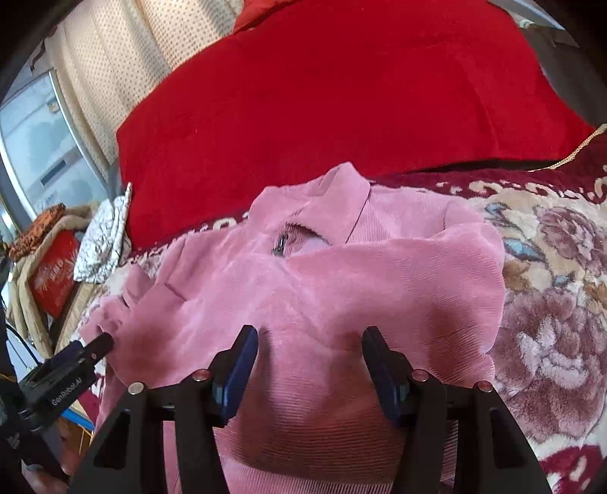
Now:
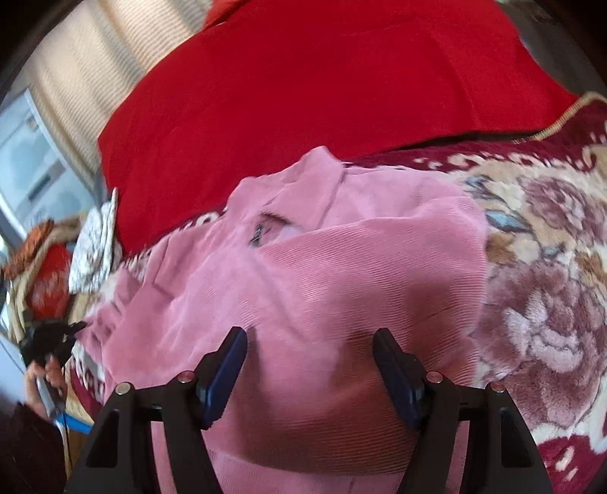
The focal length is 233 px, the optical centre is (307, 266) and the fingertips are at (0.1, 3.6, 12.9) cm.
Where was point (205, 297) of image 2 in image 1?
[223, 302]
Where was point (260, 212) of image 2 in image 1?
[285, 222]
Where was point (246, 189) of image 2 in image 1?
[269, 198]
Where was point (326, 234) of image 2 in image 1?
[355, 249]
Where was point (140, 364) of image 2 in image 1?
[147, 364]
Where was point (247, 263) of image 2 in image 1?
[272, 271]
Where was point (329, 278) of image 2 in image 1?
[355, 291]
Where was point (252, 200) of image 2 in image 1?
[275, 210]
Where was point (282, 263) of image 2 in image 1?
[309, 274]
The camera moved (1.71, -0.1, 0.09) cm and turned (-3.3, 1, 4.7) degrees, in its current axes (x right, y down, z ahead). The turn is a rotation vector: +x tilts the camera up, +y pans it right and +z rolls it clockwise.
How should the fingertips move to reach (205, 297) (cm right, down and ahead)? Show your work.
In image 1: (223, 302)
Lens distortion: too large to triangulate
Depth ≈ 17.9 cm
Right of the camera ≈ -8.5 cm
Down from the camera ≈ 2.5 cm
From the fingertips = (right, down, depth) - fingertips = (-8.5, 2.5, 17.9) - (0.1, 3.6, 12.9) = (-8.6, -1.1, 5.0) cm
Is that point where the fingertips would close? no
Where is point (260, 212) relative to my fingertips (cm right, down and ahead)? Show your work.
In image 1: (285, 222)
Lens distortion: too large to triangulate
Depth ≈ 21.5 cm
Right of the camera ≈ -4.6 cm
Down from the camera ≈ -5.2 cm
From the fingertips = (right, down, depth) - fingertips = (-4.6, -5.2, 21.5) - (0.1, 3.6, 12.9) = (-4.7, -8.8, 8.6) cm
Is that point where the fingertips would close? no
